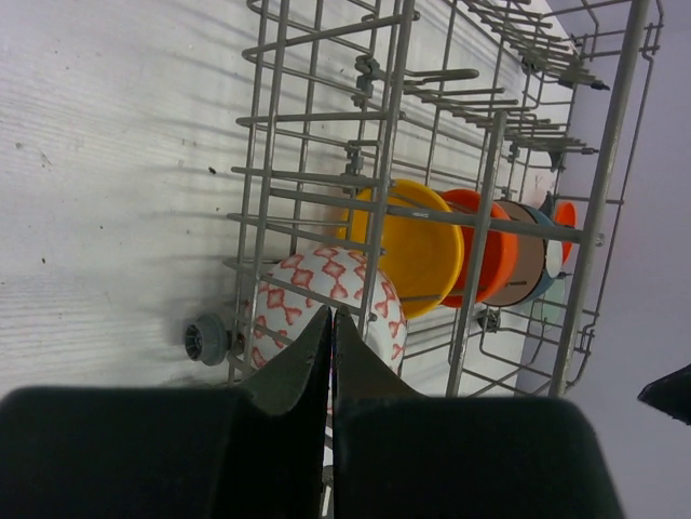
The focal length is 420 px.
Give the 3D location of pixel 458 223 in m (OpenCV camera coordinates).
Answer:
(0.042, -0.016, 0.167)

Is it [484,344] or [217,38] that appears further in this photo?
[484,344]

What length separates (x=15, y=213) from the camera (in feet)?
0.710

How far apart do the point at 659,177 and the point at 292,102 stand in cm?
70.6

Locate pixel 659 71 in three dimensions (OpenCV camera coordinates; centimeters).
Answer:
(53.8, -33.4, 73.0)

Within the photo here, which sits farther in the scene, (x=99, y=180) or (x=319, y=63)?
(x=319, y=63)

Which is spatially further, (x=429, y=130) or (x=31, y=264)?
(x=429, y=130)

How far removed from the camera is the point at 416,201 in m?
0.326

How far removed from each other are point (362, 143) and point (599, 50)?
0.705m

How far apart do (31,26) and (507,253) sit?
13.84 inches

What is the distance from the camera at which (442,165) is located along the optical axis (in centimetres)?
50.1

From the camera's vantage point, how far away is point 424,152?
472mm

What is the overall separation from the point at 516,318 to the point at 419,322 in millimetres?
337

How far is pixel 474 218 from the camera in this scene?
163mm

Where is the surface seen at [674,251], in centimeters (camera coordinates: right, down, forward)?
(54.9, -2.0, 71.0)

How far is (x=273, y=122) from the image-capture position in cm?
22.5

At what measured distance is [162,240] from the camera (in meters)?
0.275

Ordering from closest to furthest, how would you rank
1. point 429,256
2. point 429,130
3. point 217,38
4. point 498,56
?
point 217,38 < point 429,256 < point 429,130 < point 498,56

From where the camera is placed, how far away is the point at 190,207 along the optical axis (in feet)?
0.935

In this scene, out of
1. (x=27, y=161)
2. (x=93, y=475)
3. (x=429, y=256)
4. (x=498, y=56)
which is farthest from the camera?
(x=498, y=56)

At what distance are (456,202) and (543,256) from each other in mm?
102

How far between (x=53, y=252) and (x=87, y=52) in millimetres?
111

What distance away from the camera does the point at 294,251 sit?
0.331 meters
